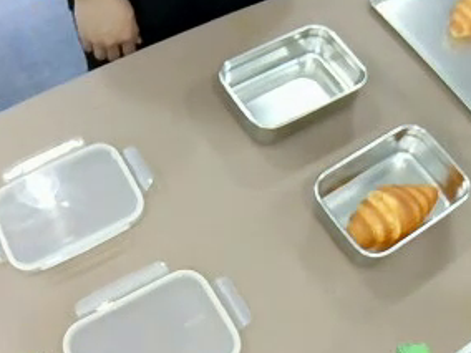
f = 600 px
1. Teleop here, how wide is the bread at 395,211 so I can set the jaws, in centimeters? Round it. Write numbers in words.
Seven centimetres.
